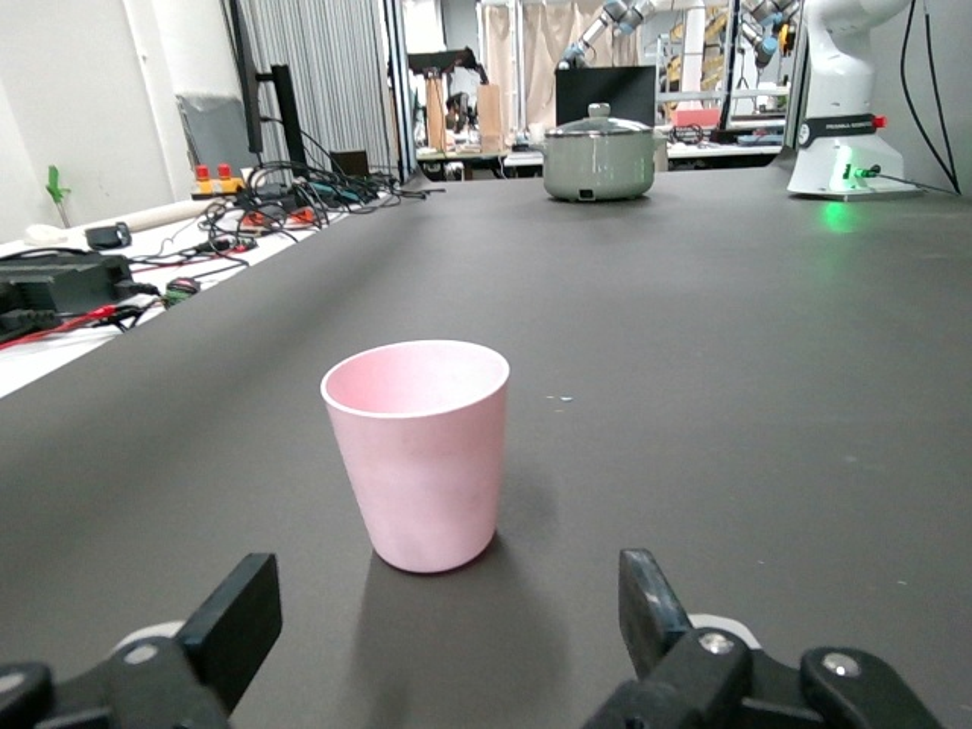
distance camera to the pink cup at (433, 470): 9 inches
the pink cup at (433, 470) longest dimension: 4 inches
